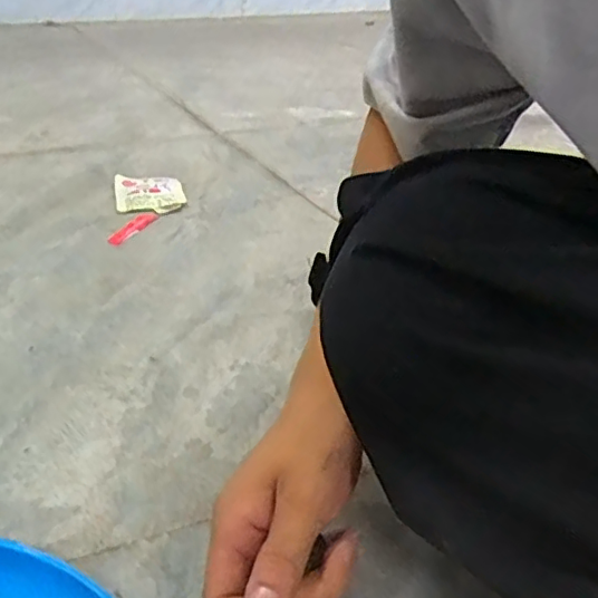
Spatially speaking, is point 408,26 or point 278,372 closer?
point 408,26

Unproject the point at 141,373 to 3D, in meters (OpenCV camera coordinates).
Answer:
(-0.123, 0.057, 0.469)

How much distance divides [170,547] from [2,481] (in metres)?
0.118

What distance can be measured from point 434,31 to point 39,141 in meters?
0.901

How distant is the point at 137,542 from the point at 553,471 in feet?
0.727

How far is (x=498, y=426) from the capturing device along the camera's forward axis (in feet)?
0.795

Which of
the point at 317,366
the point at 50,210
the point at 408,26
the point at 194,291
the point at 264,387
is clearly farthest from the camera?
the point at 50,210

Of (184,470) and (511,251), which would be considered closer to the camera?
(511,251)

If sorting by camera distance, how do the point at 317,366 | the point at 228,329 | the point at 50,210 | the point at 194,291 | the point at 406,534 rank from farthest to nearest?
the point at 50,210, the point at 194,291, the point at 228,329, the point at 406,534, the point at 317,366

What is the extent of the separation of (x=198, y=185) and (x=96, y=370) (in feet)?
1.395

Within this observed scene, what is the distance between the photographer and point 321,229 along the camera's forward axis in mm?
712

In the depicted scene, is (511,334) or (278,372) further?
(278,372)

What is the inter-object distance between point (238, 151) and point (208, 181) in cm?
15.5

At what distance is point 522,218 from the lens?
0.238m

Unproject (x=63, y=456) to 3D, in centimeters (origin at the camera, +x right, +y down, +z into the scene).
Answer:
(-15.4, 10.3, 38.9)

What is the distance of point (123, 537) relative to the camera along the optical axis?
0.341m

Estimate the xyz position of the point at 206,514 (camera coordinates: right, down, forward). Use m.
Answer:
(-0.055, 0.126, 0.360)

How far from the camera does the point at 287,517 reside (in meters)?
0.278

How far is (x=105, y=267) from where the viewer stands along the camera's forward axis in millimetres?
623

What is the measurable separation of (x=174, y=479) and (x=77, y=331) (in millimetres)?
192

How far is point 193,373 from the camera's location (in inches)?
18.58

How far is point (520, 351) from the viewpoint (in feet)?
0.776

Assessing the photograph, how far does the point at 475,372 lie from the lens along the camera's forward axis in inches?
9.57
